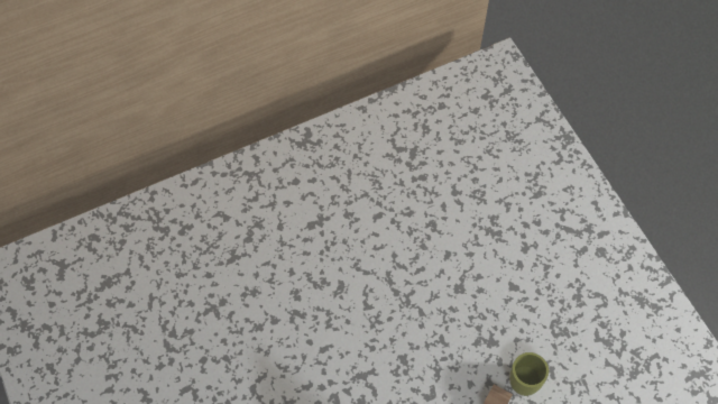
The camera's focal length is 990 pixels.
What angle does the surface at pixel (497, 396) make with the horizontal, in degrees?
0
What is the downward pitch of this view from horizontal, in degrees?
63
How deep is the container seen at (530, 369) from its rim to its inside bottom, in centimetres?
4
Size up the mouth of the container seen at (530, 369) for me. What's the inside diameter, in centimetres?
3
